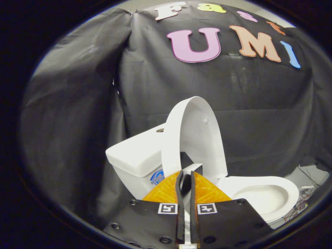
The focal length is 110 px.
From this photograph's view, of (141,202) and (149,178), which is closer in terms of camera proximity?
(141,202)

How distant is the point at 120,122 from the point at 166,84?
33.7 cm

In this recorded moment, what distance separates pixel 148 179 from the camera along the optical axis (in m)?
0.182

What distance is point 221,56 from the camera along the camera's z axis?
1.487 ft

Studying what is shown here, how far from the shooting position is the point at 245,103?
501mm

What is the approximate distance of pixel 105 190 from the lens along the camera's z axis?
0.365m

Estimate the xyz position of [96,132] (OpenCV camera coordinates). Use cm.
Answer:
(-31.9, 3.3, 44.5)

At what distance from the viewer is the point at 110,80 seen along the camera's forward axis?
0.526 metres

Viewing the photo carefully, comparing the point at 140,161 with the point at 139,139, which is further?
the point at 139,139

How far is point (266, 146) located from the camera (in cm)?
51.3

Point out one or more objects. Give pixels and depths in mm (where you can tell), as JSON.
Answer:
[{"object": "toilet lid", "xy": [199, 138]}, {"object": "tank", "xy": [136, 153], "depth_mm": 195}]

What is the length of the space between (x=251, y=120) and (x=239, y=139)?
0.150m

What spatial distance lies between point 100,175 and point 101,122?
0.900ft

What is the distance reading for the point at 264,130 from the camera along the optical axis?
499 millimetres

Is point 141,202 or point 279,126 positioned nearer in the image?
point 141,202

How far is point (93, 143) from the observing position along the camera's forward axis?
41.6 cm

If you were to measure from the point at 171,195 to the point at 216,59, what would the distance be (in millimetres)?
665

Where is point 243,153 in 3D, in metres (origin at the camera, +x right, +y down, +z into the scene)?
(0.479, 0.215, 0.566)
